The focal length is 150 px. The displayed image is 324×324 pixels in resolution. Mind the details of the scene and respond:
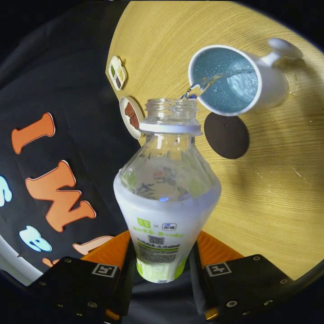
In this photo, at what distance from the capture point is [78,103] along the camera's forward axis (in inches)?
24.88

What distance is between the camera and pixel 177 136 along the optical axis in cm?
7.6

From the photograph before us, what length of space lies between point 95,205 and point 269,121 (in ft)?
2.474

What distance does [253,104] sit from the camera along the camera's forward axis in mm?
107

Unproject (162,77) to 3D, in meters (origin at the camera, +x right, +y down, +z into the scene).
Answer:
(0.002, -0.239, 0.308)

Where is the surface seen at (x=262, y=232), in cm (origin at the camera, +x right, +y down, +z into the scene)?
(27.0, 21.2, 28.1)

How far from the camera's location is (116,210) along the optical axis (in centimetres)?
68.3

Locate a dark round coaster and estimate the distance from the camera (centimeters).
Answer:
[226, 136], 26.3 centimeters

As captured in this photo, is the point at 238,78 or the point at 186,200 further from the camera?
the point at 238,78

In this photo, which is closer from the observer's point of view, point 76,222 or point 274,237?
point 274,237

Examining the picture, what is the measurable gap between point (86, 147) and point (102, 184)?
22.6 cm

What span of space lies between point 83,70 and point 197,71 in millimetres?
877

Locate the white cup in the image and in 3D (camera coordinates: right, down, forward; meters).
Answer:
(231,81), at (0.107, -0.145, 0.178)

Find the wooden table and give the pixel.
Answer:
(298, 180)

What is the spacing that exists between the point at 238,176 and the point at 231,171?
0.020 m

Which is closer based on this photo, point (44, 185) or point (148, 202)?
point (148, 202)

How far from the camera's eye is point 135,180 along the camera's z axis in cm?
7.7

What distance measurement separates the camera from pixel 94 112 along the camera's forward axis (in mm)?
661

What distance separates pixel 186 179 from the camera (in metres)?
0.075

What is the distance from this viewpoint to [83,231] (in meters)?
0.614
